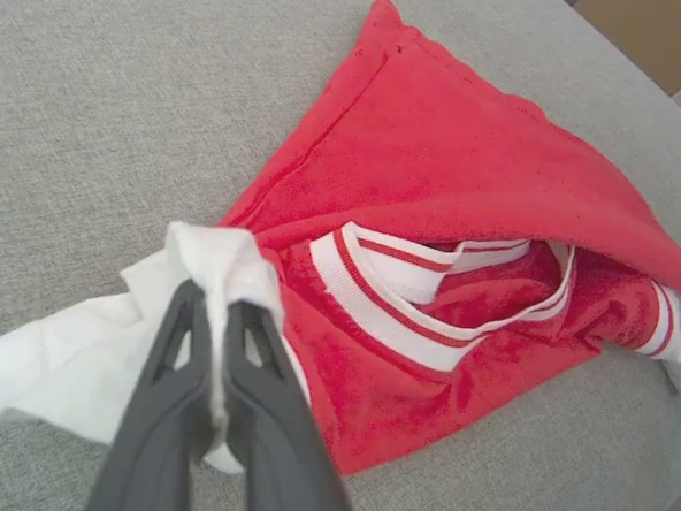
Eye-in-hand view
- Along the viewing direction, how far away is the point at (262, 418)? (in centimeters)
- ~7.2 cm.
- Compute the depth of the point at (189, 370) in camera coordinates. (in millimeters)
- ~78 mm.
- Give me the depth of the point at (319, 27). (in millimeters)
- ~358 mm.
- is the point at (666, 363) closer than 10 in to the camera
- No.
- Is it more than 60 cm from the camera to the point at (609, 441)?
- No.
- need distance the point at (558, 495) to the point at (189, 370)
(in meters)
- ~0.251 m.
